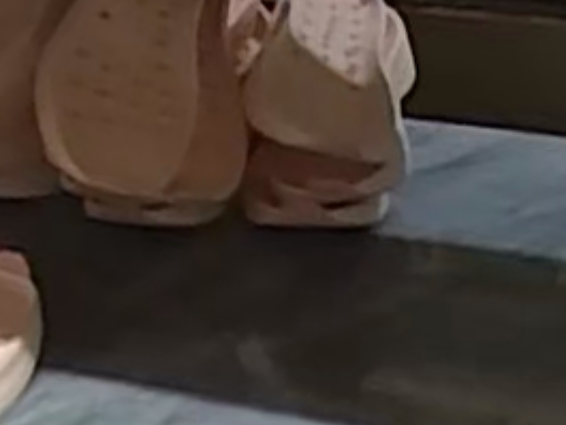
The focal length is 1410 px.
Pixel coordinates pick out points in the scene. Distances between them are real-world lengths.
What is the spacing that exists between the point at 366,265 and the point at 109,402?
0.27m

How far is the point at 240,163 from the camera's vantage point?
0.94 meters

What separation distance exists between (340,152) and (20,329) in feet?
0.78

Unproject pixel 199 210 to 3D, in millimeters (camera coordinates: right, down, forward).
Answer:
(-56, -1, 962)

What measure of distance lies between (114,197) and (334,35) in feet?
0.72

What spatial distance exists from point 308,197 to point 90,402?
22.6 centimetres

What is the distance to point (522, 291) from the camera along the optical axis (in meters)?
0.96

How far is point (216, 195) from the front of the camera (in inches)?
36.99

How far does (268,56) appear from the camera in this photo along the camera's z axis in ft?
3.34

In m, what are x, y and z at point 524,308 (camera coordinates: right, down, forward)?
(0.167, 0.067, 0.967)

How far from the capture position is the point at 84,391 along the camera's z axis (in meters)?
0.82

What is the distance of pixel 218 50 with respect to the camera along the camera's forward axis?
1.01 metres

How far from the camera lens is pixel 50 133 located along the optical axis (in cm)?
93.1

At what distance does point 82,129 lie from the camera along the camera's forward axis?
927mm

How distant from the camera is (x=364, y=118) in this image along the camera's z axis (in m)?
0.99

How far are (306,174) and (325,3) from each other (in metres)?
0.21

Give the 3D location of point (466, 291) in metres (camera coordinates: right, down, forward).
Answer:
(0.128, 0.055, 0.978)
